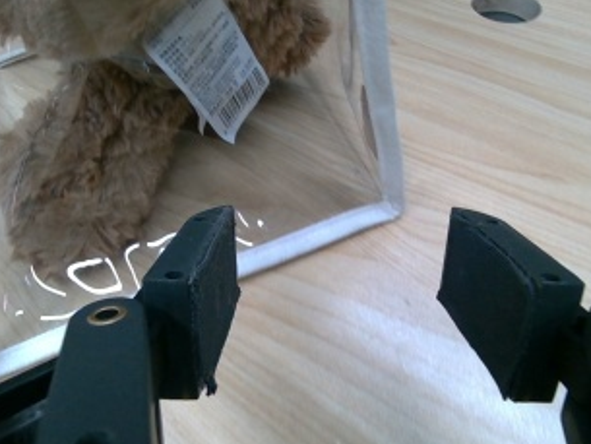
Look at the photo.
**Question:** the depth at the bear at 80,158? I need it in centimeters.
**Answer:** 17.9 cm.

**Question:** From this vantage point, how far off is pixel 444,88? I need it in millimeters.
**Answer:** 262 mm.

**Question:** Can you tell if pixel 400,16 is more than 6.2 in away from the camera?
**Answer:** Yes.

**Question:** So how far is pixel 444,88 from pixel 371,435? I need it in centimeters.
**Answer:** 20.6 cm.

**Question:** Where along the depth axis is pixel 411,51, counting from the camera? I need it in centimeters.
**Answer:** 28.6 cm.

